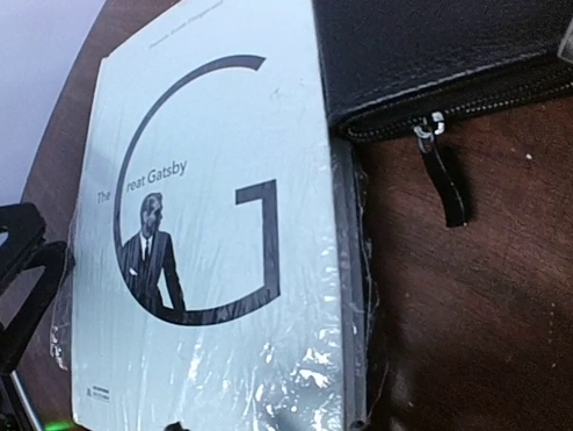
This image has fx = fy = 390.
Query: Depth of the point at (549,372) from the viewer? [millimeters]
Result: About 86 mm
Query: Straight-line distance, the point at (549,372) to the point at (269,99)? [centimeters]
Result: About 12.3 cm
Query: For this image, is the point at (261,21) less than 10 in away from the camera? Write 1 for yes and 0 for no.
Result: 1
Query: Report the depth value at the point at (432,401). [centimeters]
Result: About 10.2 cm
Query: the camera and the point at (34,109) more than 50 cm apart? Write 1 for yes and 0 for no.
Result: 0
